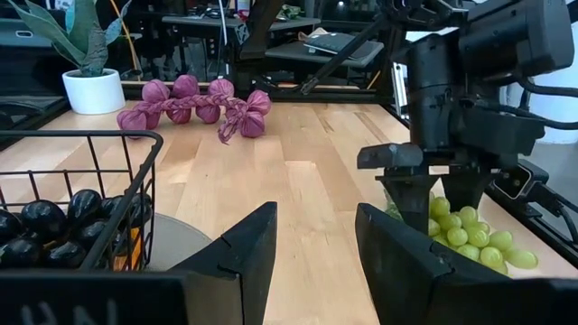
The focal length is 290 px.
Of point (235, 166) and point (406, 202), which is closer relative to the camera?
point (406, 202)

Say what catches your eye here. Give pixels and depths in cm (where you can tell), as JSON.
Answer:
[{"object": "green grapes", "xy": [465, 236], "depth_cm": 28.9}, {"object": "basket", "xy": [81, 199]}]

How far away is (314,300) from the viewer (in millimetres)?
266

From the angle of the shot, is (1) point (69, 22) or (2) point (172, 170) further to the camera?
(1) point (69, 22)

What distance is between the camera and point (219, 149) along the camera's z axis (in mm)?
531

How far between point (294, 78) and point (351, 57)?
0.248 m

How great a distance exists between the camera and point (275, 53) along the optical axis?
3.707 ft

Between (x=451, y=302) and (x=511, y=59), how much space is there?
25.0 centimetres

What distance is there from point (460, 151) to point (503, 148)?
0.111ft

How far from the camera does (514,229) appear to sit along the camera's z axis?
376 mm

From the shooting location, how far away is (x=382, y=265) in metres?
0.081

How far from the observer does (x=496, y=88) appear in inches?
10.05

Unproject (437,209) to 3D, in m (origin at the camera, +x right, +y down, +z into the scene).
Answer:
(0.148, 0.045, 0.295)

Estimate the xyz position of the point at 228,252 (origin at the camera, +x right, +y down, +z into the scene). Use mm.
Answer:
(-15, 20, 67)

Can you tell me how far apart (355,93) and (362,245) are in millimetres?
823

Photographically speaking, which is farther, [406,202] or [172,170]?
[172,170]

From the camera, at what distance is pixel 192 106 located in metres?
0.603

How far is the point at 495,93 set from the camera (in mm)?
258
